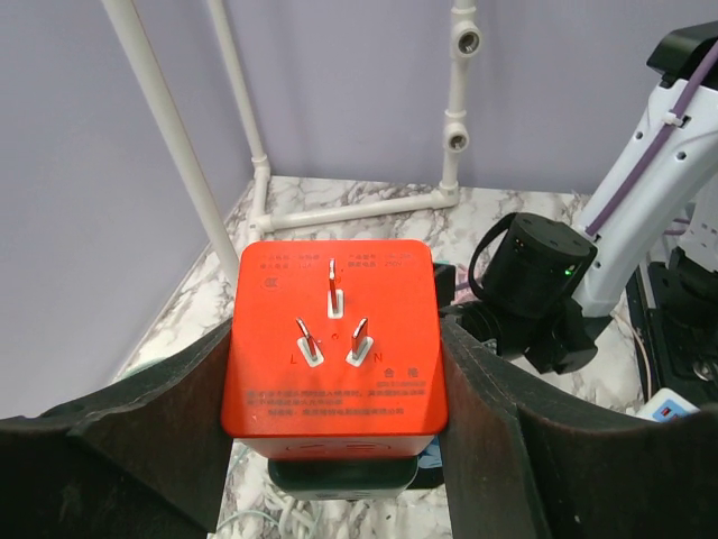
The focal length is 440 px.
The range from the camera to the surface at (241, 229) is 85.3cm.
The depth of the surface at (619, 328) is 60.3cm.
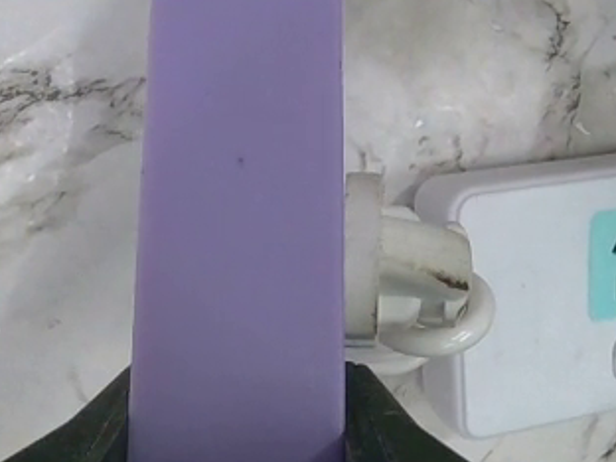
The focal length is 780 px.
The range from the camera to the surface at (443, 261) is 13.6cm.
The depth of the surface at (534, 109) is 26.0cm.
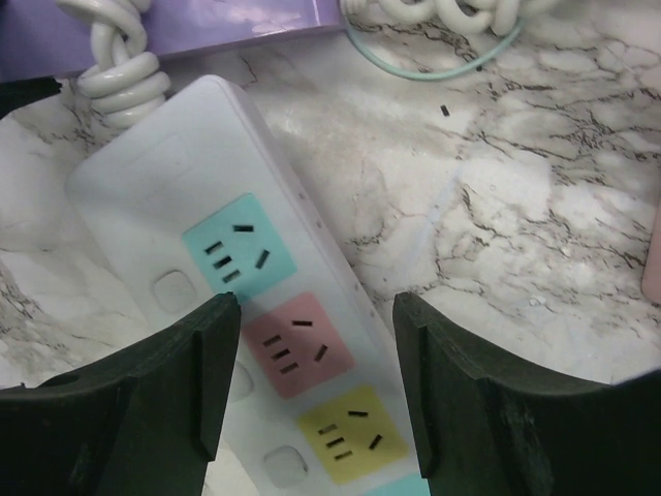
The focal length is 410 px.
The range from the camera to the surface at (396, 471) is 15.2cm.
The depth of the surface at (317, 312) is 14.6cm.
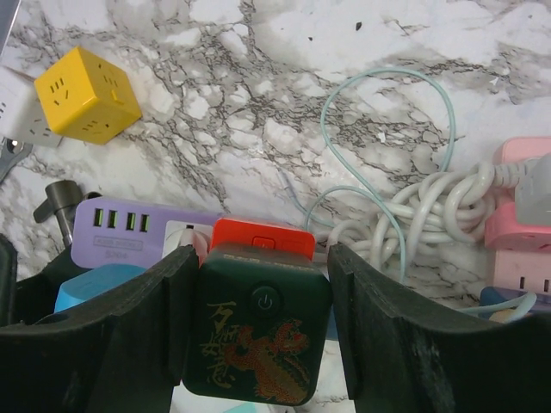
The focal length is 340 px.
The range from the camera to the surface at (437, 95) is 25.5cm.
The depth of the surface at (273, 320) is 12.4cm.
